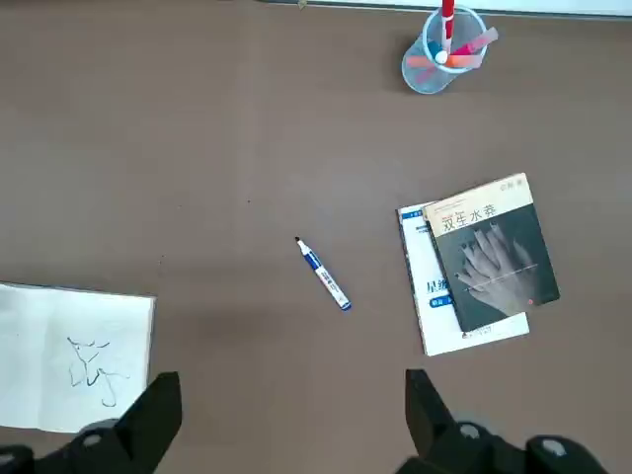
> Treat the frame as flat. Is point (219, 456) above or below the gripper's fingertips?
Below
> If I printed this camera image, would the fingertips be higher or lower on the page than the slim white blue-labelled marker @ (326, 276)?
Lower
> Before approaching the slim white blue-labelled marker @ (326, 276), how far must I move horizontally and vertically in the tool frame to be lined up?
Right by 2.1 cm and down by 5.4 cm
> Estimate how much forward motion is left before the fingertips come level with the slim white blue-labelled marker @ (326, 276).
42.7 cm
